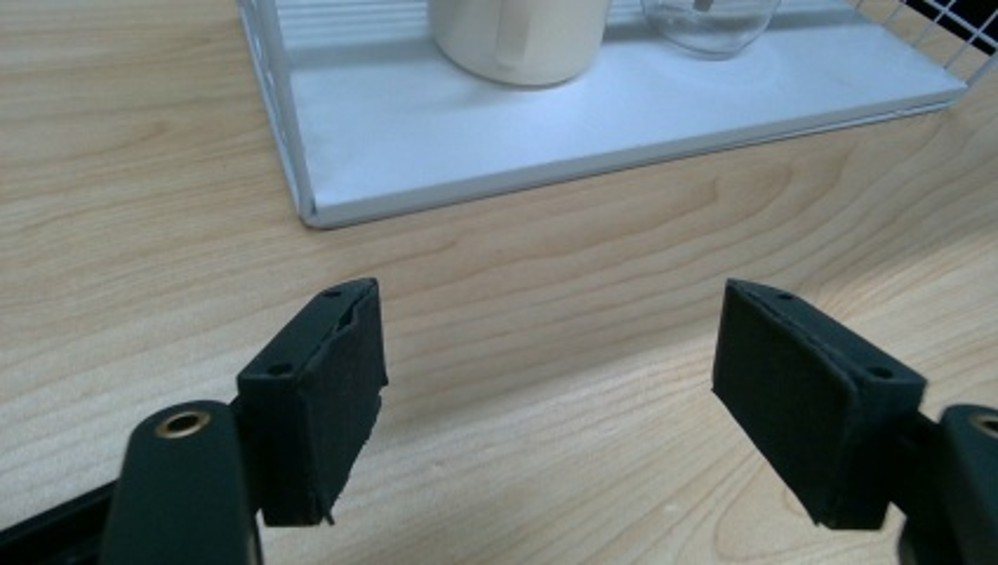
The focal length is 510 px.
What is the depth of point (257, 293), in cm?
17.2
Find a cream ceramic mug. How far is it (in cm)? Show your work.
Location: (526, 41)
Opposite edges: (438, 42), (599, 42)
Size in pixels = 599 - 438 = 161 px
Actual size ≈ 7.3 cm
Depth = focal length * actual size / size in pixels = 510 * 7.3 / 161 = 23.1 cm
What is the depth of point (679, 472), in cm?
15.8
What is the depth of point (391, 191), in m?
0.188
